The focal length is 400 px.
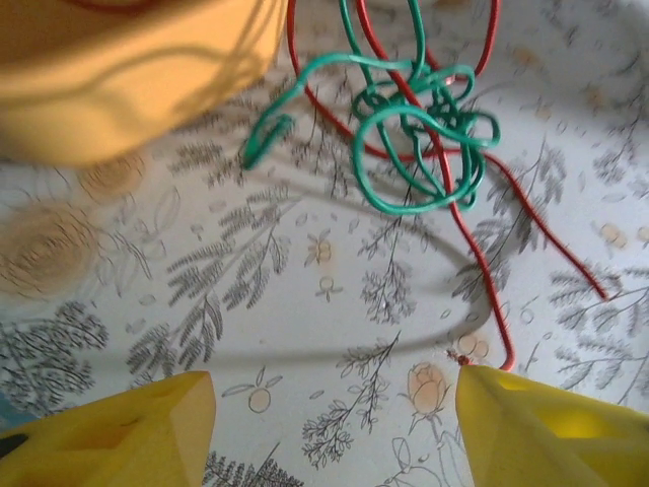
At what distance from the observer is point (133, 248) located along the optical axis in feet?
0.522

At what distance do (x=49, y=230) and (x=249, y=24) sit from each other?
11.3 cm

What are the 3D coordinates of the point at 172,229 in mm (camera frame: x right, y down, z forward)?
(-65, -6, 164)

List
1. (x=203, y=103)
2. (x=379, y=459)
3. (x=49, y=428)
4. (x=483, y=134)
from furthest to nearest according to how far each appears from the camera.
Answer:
(x=483, y=134)
(x=203, y=103)
(x=379, y=459)
(x=49, y=428)

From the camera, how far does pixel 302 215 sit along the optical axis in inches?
6.90

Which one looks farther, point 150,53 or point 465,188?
point 465,188

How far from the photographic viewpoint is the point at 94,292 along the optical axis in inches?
5.94

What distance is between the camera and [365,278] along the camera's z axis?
6.65 inches

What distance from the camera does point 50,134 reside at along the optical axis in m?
0.132

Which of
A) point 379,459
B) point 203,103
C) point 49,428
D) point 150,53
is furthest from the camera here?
point 203,103

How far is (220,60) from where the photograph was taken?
0.152 m

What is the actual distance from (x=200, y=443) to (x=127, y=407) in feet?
0.069

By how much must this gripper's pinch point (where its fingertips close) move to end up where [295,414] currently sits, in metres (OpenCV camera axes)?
(-0.014, 0.029, 0.052)

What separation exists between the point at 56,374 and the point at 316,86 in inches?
6.64

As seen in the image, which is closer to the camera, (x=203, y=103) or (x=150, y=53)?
(x=150, y=53)

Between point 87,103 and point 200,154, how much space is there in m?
0.056

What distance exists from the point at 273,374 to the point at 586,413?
4.19 inches

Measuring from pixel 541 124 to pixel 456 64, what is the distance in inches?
2.25

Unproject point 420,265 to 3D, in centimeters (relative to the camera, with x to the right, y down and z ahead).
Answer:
(4.1, 0.9, 17.5)

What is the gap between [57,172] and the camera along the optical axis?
166 millimetres

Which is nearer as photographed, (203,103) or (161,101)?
(161,101)

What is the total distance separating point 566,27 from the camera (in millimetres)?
247

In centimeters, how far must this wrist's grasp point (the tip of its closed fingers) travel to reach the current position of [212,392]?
3.0

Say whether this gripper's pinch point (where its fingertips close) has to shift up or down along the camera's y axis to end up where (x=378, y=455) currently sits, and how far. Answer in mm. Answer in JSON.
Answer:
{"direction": "down", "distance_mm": 44}

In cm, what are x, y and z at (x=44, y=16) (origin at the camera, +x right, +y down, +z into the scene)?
(-13.7, -10.9, 18.8)

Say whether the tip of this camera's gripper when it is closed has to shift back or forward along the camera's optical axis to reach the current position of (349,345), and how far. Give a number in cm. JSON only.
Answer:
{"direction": "forward", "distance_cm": 6.4}

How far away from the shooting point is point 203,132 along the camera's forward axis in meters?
0.183
